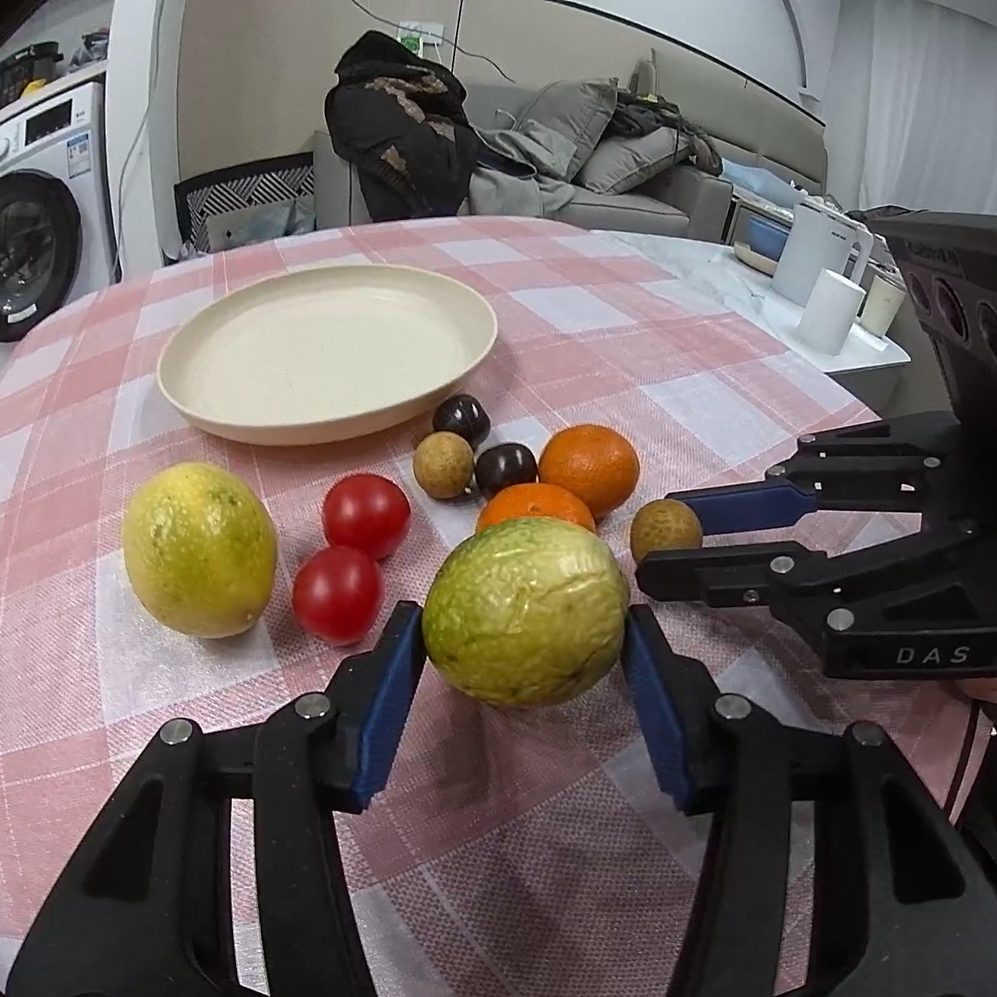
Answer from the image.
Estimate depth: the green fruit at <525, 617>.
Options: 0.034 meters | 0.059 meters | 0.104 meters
0.104 meters

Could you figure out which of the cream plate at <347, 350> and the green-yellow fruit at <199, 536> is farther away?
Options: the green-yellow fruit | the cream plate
the cream plate

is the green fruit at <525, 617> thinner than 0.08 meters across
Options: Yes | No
Yes

